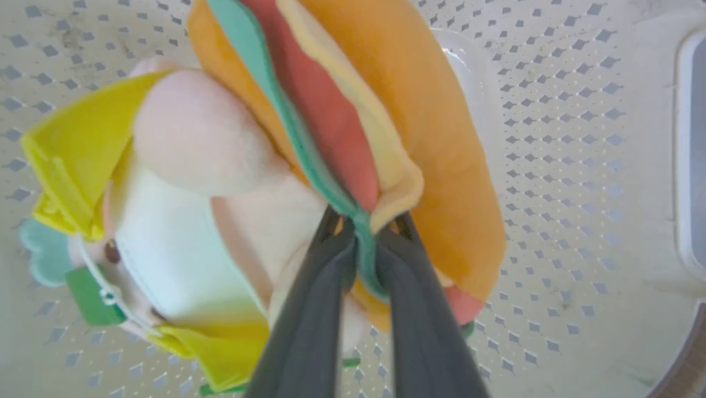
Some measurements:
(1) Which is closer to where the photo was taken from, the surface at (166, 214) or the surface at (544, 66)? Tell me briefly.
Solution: the surface at (166, 214)
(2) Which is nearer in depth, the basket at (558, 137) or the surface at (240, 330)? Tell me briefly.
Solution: The surface at (240, 330), by the look of it.
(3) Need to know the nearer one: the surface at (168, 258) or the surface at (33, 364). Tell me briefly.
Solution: The surface at (168, 258) is the nearer one.
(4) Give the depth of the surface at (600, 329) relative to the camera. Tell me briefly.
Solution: Estimated at 16.6 cm.
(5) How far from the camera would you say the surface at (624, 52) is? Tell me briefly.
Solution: Maybe 14.6 cm.
